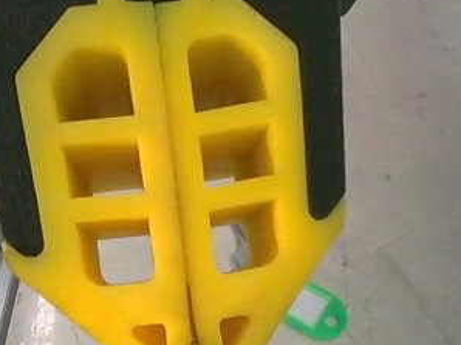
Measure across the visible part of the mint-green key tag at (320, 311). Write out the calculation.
True size ~ 2.1 cm
Edge pixels: (309, 335), (330, 292)
Apparent size = sqrt((330 - 309)**2 + (335 - 292)**2) = 48 px
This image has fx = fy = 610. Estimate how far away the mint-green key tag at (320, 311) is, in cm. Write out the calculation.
Depth = focal length * true size / apparent size = 610 * 2.1 / 48 = 26.7 cm
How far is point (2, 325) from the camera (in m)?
0.272
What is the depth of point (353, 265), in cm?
27.8
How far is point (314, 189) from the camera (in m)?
0.092
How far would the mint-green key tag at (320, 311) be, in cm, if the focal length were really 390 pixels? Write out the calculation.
Depth = focal length * true size / apparent size = 390 * 2.1 / 48 = 17.1 cm
